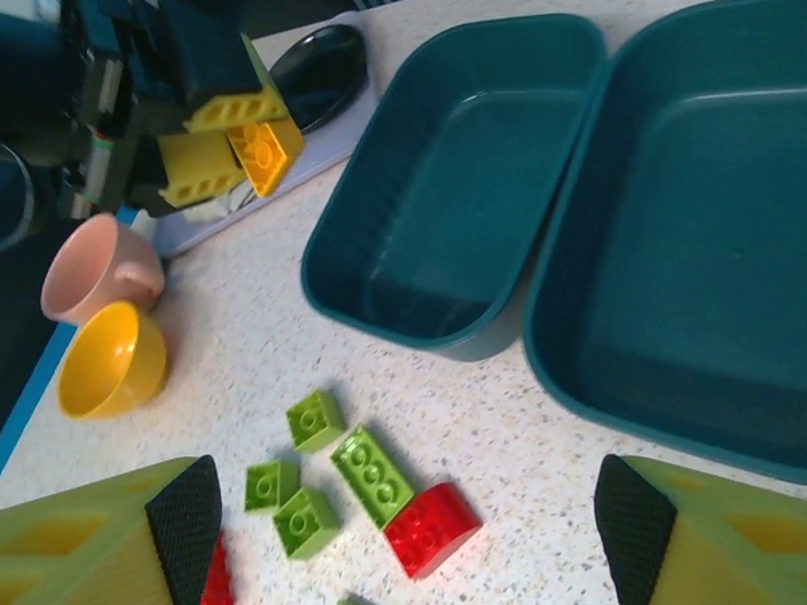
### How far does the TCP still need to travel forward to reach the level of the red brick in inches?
Approximately 5.4 in.

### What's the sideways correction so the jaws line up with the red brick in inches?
Right: 0.6 in.

